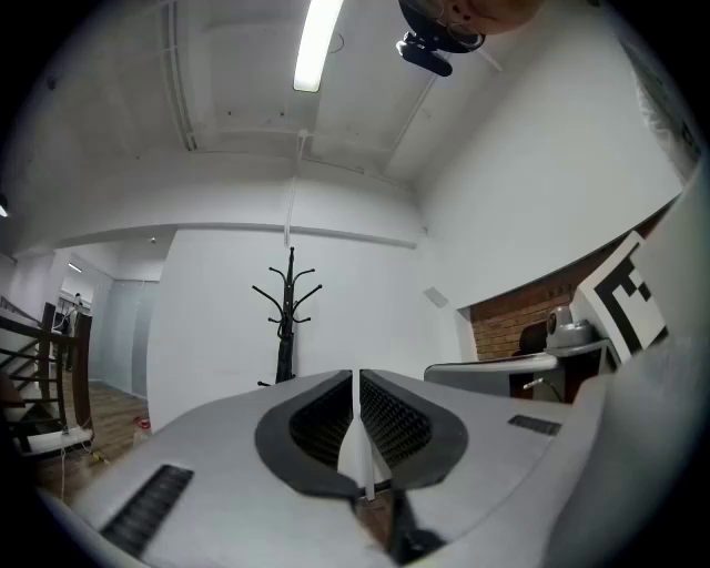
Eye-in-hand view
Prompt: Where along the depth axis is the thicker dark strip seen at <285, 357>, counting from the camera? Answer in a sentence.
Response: It's roughly 0.71 m from the lens.

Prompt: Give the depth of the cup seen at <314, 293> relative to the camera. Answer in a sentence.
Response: The camera can't see the cup from here.

